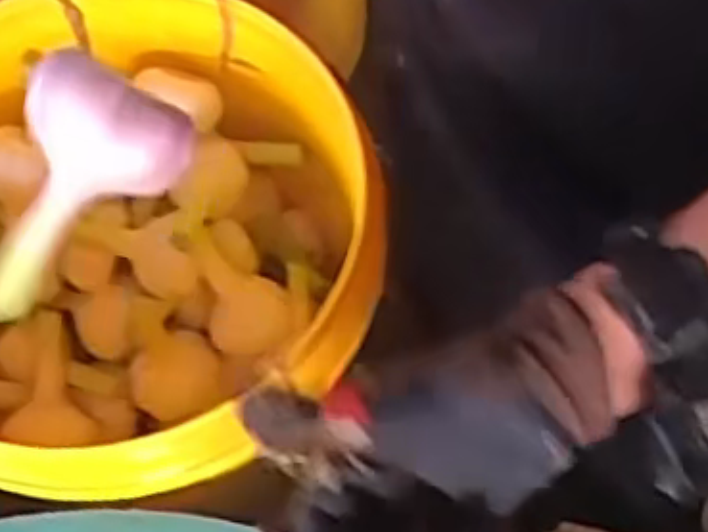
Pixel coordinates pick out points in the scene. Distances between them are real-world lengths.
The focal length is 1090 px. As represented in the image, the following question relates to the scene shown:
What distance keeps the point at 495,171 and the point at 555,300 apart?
0.346 feet

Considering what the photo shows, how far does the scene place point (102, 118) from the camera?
14.11 inches

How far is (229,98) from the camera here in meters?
0.643

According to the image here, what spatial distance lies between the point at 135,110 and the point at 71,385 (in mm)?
321

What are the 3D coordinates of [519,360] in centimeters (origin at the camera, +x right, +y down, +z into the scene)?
(6.1, 3.5, 40.2)

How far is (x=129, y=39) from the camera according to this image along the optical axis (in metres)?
0.613

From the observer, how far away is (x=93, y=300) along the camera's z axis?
63.6cm

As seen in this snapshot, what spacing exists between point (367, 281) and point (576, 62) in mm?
133

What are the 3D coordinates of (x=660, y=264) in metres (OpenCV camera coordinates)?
(0.118, -0.001, 0.414)

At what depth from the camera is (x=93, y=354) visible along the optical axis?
664 mm

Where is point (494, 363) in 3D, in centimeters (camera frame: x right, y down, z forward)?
(5.2, 3.6, 40.3)

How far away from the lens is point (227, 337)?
0.631m

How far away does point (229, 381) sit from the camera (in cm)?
64.0

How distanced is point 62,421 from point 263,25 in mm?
249

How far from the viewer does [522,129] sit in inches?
19.01

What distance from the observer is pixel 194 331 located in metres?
0.656

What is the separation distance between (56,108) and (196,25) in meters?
0.256

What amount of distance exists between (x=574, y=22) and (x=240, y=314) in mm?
263
